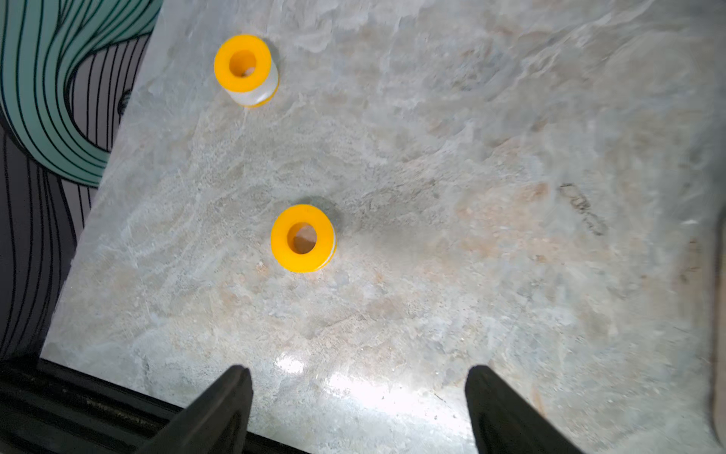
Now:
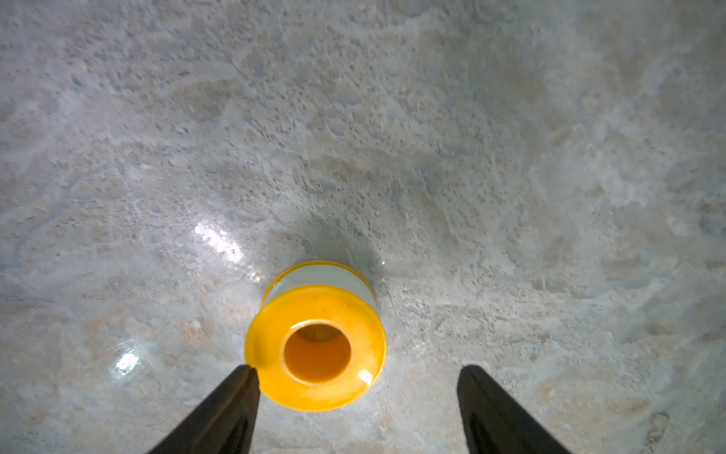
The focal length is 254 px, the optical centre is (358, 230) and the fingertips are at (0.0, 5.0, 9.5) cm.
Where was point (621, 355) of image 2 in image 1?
[490, 166]
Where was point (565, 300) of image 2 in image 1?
[426, 158]
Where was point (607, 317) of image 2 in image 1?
[458, 152]
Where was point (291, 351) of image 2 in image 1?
[294, 243]
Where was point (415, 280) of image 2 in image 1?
[344, 190]
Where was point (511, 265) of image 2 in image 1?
[383, 159]
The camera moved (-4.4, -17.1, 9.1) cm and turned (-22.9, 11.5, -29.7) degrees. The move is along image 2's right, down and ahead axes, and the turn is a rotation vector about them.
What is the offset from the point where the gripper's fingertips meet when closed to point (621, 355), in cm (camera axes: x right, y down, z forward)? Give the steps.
In image 1: (490, 166)
Lens distortion: small
Corrected for the turn = (490, 166) rotated by (22.9, -11.5, 29.7) degrees = (485, 128)
Shift in y = 128 - 355 = -227 px
Pixels from centre = 128 - 230 = -102 px
Depth = (focal length * move down - pixels from centre * move ahead) / shift = (254 * (-17.1) - (-102) * 9.1) / (-227) = (-4343.4 - (-928.2)) / (-227) = -3415.2 / (-227) = 15.0 cm
Right of the camera ≈ 15.6 cm
Down from the camera ≈ 6.9 cm
From the fingertips = (right, down, depth) - fingertips = (15.6, 6.9, 15.0) - (0.0, 5.0, 9.5) = (15.6, 1.9, 5.5) cm
Would the fingertips close on that exact spot? no
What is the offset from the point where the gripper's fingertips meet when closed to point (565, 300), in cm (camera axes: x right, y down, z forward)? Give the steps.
In image 1: (426, 158)
Lens distortion: small
Corrected for the turn = (426, 158) rotated by (22.9, -11.5, 29.7) degrees = (440, 80)
Shift in y = 80 - 300 = -220 px
Pixels from centre = 80 - 230 = -150 px
Depth = (focal length * move down - pixels from centre * move ahead) / shift = (254 * (-17.1) - (-150) * 9.1) / (-220) = (-4343.4 - (-1365)) / (-220) = -2978.4 / (-220) = 13.5 cm
Right of the camera ≈ 11.0 cm
Down from the camera ≈ 3.5 cm
From the fingertips = (right, down, depth) - fingertips = (11.0, 3.5, 13.5) - (0.0, 5.0, 9.5) = (11.0, -1.5, 4.0) cm
Would the fingertips close on that exact spot? no
